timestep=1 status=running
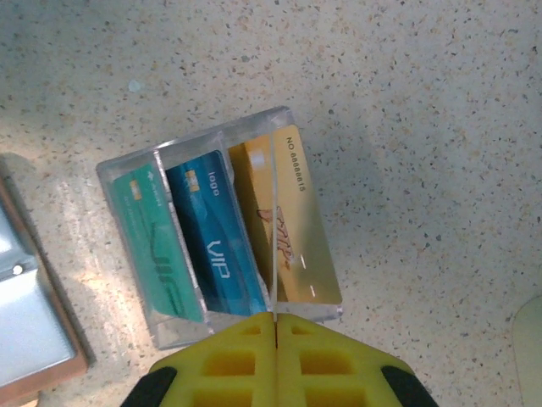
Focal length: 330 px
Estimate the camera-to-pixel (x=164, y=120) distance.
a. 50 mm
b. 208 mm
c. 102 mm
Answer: b
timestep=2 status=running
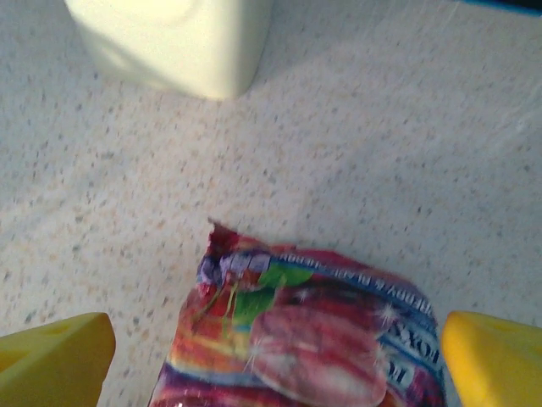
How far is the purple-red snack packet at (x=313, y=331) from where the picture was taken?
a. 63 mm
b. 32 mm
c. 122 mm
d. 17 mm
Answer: c
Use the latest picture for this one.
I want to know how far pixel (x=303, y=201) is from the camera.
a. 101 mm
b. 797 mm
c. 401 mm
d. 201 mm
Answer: d
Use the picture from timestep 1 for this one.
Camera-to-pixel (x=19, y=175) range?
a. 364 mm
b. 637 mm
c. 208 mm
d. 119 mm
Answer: c
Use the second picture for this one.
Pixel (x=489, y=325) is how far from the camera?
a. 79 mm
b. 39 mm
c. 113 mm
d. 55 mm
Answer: a
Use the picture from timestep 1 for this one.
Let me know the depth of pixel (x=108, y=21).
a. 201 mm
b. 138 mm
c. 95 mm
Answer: a
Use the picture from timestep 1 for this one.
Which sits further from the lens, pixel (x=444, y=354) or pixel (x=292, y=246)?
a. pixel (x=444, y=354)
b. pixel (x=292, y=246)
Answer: a
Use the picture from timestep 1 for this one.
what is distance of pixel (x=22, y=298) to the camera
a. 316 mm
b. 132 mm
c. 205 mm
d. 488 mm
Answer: c
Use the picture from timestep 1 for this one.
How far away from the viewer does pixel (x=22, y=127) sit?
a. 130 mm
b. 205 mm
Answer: b
